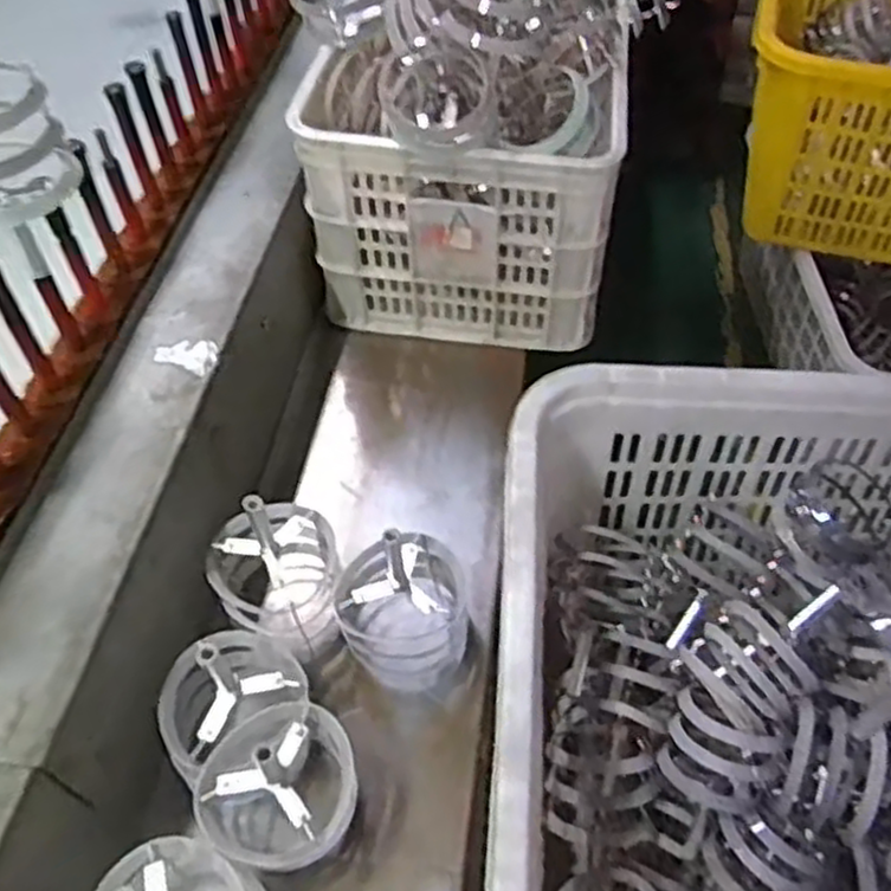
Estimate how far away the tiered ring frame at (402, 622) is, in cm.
79.1
